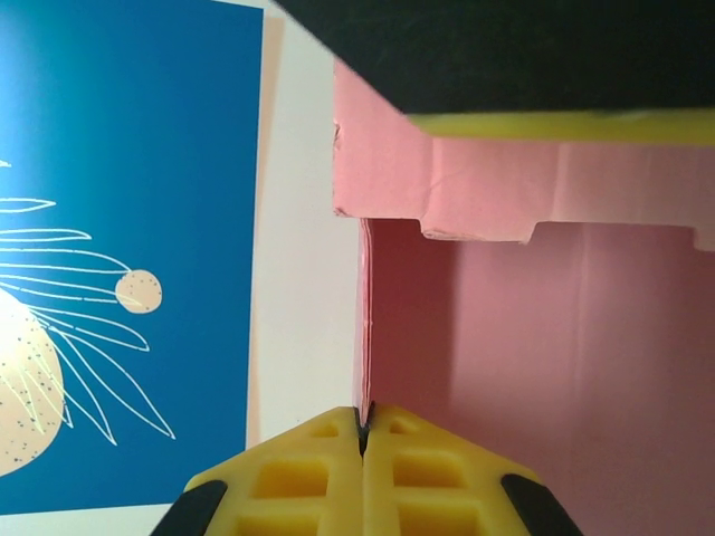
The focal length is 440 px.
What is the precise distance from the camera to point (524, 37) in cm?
3.5

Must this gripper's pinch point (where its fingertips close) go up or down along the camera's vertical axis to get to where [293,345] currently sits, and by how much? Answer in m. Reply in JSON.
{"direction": "down", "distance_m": 0.034}

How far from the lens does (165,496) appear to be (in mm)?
383

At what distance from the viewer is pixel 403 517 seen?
2.26 inches

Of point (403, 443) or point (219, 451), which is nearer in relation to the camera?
point (403, 443)

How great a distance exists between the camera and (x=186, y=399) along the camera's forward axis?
0.37m

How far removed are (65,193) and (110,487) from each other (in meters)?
0.25

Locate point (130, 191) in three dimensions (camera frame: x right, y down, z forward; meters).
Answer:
(-0.178, -0.059, 0.340)

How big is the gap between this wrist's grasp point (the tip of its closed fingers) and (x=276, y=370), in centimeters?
30.6

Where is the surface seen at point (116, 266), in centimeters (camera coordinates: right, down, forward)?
(-19.2, -0.1, 34.7)

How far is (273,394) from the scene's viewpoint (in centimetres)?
38.8

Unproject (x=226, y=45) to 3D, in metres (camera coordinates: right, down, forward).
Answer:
(-0.102, -0.172, 0.337)

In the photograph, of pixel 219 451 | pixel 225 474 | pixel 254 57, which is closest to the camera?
pixel 225 474

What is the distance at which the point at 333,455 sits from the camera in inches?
2.81

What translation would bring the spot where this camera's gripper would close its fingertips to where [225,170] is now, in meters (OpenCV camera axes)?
(-0.108, -0.113, 0.258)

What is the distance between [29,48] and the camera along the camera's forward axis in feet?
1.02

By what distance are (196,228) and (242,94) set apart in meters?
0.11

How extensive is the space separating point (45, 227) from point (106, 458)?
198 mm

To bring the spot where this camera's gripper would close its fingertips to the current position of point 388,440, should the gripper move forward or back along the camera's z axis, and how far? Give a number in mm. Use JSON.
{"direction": "back", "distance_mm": 18}

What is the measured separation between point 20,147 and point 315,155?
21.8cm

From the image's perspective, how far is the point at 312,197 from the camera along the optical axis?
0.37 m

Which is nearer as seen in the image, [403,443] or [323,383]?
[403,443]

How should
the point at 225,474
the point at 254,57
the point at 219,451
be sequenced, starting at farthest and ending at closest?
the point at 219,451
the point at 254,57
the point at 225,474

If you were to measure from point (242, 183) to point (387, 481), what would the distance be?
1.061 feet

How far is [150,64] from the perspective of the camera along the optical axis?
329 mm

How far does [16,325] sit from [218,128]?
220 mm

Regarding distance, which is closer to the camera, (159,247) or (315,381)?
(159,247)
